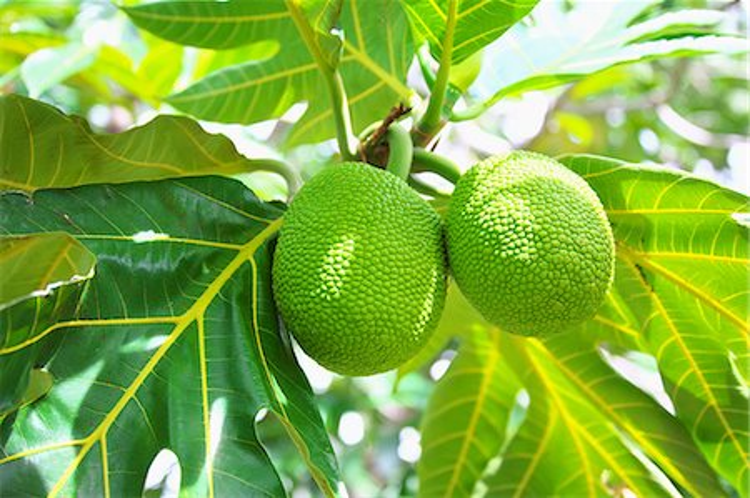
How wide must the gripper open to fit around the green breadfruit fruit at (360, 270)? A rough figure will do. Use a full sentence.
The width across the green breadfruit fruit at (360, 270) works out to 12 centimeters.

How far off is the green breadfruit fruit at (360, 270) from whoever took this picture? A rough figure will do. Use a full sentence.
The z-distance from the camera to the green breadfruit fruit at (360, 270) is 104 centimeters.

